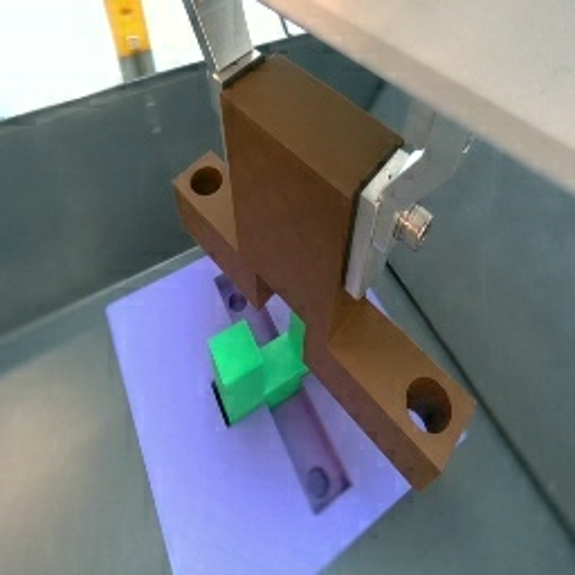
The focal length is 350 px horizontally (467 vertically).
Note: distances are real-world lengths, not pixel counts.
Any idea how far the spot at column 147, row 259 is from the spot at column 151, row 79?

The distance from the spot at column 147, row 259 to the spot at column 151, row 79 is 14.6 centimeters.

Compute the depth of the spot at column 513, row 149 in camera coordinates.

Judging by eye, the spot at column 513, row 149 is 6.5 centimeters from the camera.

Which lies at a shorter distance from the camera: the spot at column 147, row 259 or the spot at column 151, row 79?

Between the spot at column 147, row 259 and the spot at column 151, row 79, the one closer to the camera is the spot at column 151, row 79.

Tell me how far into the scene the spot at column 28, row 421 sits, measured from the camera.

Measured from the camera, the spot at column 28, row 421 is 32.2 centimeters away.

